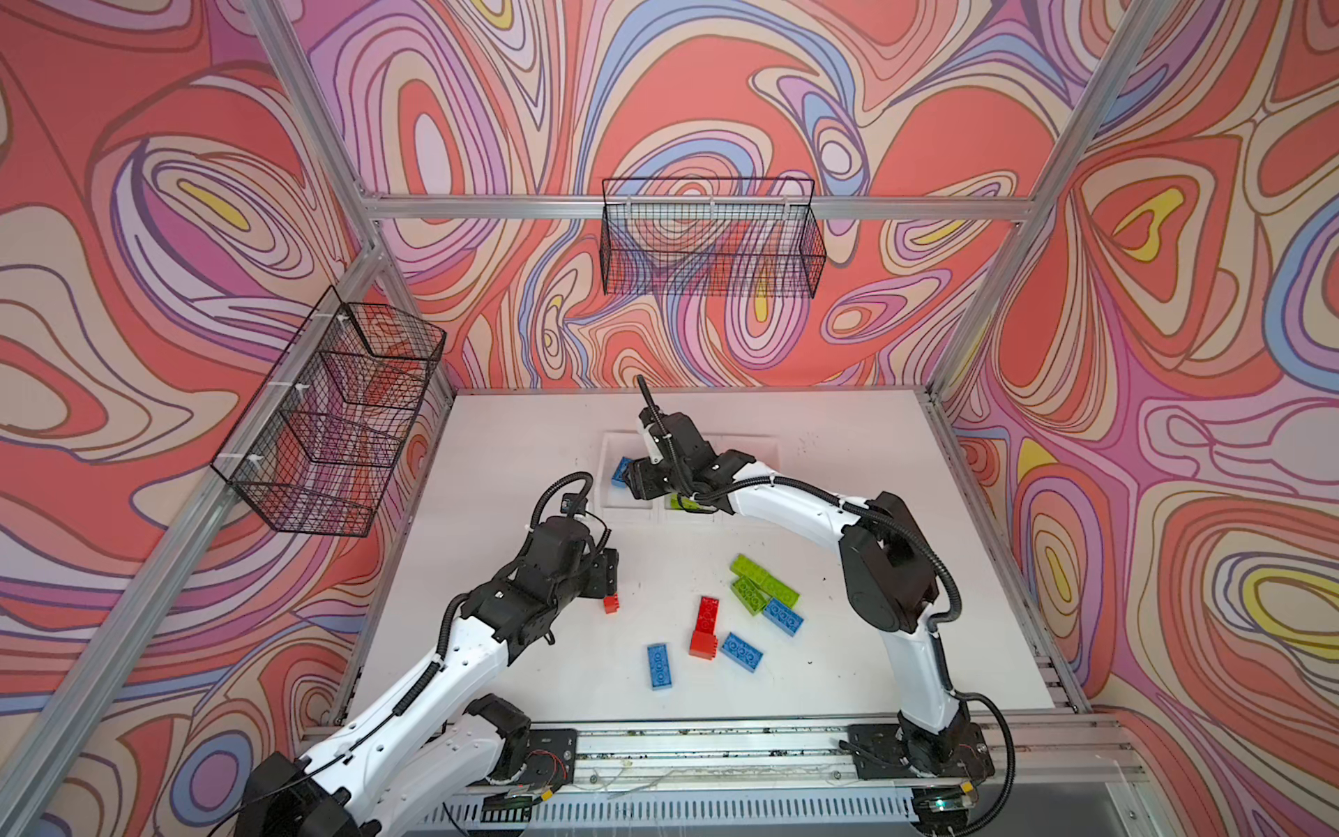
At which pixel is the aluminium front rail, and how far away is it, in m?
(1112, 773), 0.744 m
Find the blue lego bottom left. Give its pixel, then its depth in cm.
(660, 665), 81.3 cm
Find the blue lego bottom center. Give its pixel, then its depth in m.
(748, 656), 0.824 m
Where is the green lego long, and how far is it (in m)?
(770, 586), 0.920 m
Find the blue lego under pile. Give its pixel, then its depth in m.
(780, 614), 0.871 m
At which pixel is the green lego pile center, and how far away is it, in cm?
(753, 600), 88.8 cm
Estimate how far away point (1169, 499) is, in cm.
68.7
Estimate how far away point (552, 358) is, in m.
1.209
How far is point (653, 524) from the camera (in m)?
0.969
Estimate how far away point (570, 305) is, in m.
1.108
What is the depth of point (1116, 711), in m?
0.783
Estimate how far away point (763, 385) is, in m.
1.283
